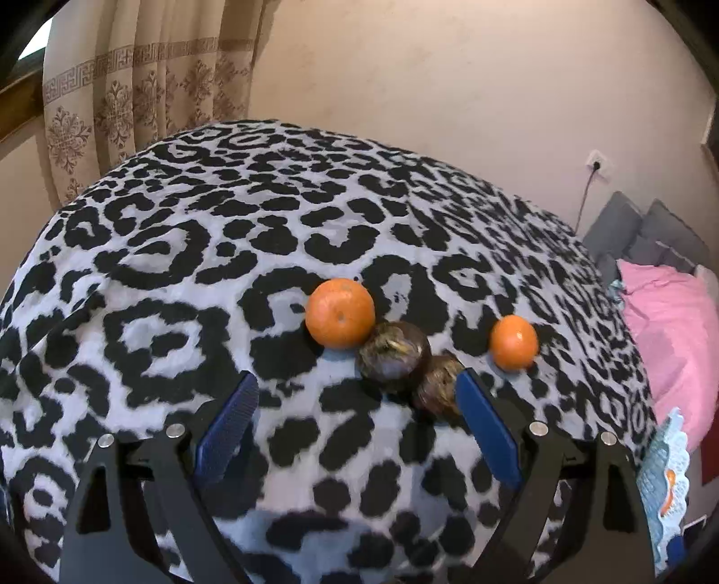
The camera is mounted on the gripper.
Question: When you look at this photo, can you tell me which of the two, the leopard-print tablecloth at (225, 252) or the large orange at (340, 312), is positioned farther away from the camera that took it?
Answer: The leopard-print tablecloth.

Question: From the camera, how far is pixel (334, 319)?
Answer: 14.5 centimeters.

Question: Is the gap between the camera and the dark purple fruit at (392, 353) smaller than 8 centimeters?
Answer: No.

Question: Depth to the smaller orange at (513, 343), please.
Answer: 16.8 centimeters.

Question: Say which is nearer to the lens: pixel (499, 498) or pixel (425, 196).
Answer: Pixel (499, 498).

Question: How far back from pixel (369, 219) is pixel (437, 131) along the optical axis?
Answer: 65.3 centimeters.

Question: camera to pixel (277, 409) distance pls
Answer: 13.2 centimeters.

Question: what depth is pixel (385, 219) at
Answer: 24.8 centimeters.

